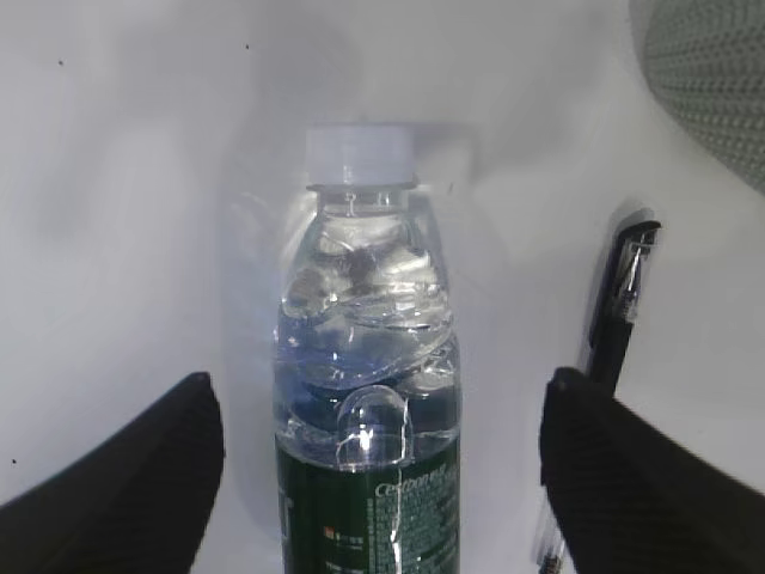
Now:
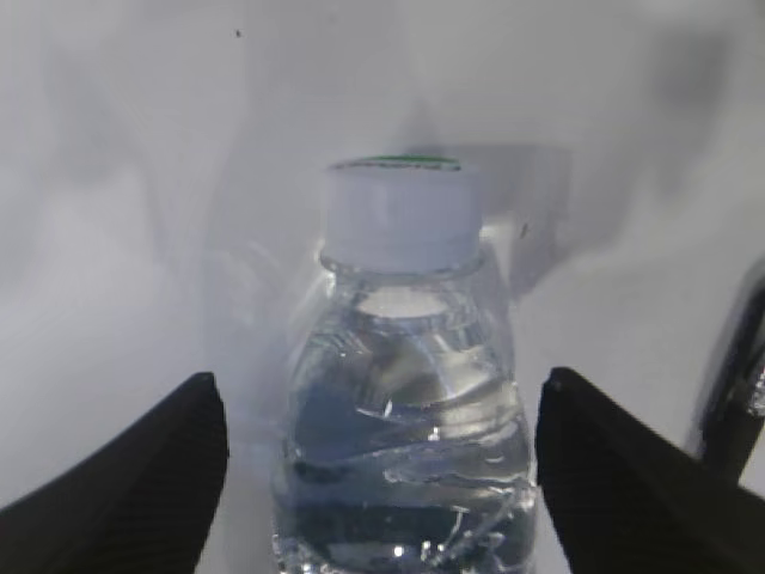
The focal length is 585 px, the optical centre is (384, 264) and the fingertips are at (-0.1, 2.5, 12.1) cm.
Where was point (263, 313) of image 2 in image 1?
[262, 251]
